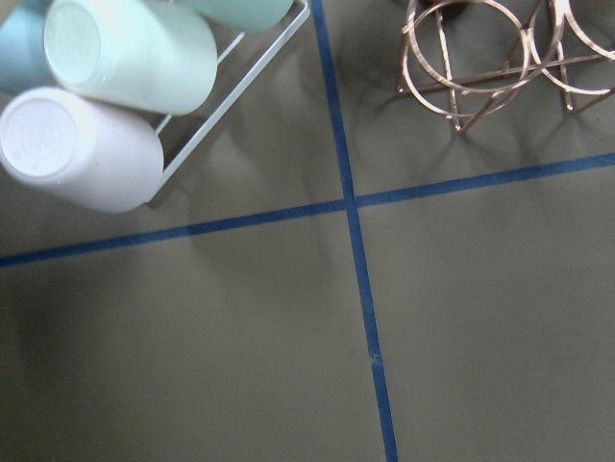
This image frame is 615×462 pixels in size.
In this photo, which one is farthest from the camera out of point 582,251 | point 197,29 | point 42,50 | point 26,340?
point 26,340

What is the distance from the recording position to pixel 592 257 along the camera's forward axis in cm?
35.9

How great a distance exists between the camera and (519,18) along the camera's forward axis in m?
0.364

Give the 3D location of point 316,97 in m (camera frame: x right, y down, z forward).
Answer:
(0.008, -0.118, 0.389)

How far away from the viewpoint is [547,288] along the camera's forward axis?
364 mm

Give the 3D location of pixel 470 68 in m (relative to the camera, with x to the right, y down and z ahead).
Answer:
(0.134, -0.136, 0.370)

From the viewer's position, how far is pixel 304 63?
1.279 ft

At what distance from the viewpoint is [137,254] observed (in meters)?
0.413

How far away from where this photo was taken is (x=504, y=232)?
36.9 centimetres

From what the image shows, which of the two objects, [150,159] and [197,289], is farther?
[197,289]

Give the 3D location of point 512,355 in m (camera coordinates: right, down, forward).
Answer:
(0.169, 0.101, 0.369)

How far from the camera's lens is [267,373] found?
15.64 inches

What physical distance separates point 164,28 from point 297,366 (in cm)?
28.1

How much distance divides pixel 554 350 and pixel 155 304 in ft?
1.137

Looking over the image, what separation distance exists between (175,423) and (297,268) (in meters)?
0.183

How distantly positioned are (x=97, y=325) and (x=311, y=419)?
0.216m

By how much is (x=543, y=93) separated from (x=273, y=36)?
9.12 inches

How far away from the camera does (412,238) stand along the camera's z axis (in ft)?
1.243

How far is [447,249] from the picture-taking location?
375 millimetres

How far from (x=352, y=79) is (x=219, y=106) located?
119 millimetres

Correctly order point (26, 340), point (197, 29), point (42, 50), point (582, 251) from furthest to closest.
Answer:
point (26, 340) > point (582, 251) > point (197, 29) > point (42, 50)

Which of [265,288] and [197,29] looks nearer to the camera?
[197,29]

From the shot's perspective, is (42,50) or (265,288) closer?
(42,50)
